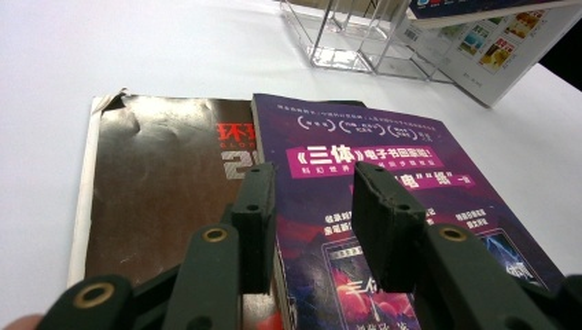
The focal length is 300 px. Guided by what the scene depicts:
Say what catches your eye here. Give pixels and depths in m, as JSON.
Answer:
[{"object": "purple magazine", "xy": [398, 138], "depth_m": 0.240}, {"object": "dark brown magazine", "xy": [157, 180], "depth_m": 0.160}]

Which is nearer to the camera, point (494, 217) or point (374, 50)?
point (494, 217)

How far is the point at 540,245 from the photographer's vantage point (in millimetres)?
209

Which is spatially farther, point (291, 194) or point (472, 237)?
point (291, 194)

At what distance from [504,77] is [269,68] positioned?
0.265 m

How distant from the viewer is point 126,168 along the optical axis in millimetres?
161

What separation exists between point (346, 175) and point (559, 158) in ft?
0.902

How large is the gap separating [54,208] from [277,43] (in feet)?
0.862

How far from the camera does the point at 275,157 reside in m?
0.187

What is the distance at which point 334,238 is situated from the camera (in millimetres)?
159

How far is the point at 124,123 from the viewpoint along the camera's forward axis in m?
0.183

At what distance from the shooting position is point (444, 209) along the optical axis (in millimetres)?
198

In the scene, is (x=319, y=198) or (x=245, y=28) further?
(x=245, y=28)

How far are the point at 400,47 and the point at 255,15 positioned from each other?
20.3 cm

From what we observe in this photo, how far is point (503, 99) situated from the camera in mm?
389

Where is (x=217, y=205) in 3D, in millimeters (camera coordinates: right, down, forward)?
(-39, 22, 160)

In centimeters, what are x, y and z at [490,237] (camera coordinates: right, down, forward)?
(13.0, 4.7, 19.3)

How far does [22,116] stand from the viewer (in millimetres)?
174
